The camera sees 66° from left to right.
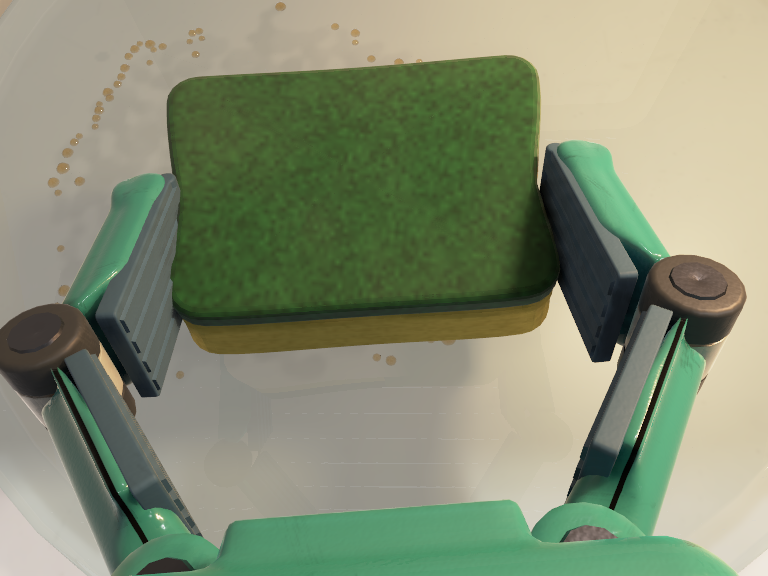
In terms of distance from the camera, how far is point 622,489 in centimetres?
7.9

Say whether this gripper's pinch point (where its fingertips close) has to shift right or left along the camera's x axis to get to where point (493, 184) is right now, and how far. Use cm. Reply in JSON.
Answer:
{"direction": "right", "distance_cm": 2.9}

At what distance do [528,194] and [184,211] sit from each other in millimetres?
76

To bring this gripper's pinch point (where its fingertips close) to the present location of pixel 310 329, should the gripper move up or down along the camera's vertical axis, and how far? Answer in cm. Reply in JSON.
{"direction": "down", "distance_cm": 2.6}

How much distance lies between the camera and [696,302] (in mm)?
92

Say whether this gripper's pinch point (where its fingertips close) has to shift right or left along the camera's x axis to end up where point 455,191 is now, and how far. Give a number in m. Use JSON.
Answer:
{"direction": "right", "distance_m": 0.021}

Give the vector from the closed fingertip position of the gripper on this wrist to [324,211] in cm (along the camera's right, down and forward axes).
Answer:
(-0.9, -0.1, -0.1)

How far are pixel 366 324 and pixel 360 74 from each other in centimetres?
6.3

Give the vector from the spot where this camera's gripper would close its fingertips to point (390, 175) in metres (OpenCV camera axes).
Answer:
(0.006, -0.009, 0.002)

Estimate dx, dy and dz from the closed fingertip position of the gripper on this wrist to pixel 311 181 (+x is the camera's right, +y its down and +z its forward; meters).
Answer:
(-0.013, -0.008, 0.001)

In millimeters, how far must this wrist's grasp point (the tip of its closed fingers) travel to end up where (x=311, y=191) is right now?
14

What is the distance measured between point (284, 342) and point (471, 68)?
82 millimetres

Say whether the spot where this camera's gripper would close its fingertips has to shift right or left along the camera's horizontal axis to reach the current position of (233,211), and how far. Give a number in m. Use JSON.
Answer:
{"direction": "left", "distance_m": 0.030}

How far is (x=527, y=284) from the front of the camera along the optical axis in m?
0.123

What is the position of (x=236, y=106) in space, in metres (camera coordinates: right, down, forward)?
(-0.036, -0.044, 0.144)

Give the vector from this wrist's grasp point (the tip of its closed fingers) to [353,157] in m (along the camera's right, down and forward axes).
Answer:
(-0.003, -0.014, 0.004)

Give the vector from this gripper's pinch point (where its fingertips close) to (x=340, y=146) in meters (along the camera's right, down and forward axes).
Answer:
(-0.006, -0.017, 0.005)

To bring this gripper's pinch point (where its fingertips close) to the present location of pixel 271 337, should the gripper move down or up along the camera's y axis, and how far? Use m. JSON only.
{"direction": "down", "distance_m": 0.028}

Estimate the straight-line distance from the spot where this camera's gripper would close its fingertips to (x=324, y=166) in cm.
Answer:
1.6

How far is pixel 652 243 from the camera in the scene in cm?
10.5
